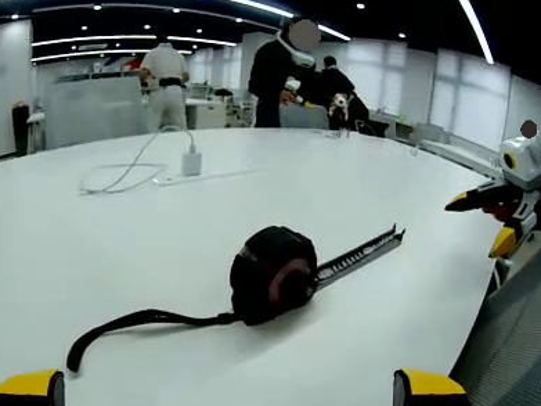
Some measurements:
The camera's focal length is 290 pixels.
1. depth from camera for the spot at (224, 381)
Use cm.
19.9 centimetres
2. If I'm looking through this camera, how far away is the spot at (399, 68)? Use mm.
5170 millimetres
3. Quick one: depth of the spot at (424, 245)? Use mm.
472 millimetres
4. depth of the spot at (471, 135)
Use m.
4.394 metres
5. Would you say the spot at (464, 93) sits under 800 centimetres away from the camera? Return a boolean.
true
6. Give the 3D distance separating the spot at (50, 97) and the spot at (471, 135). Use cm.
583.8 centimetres
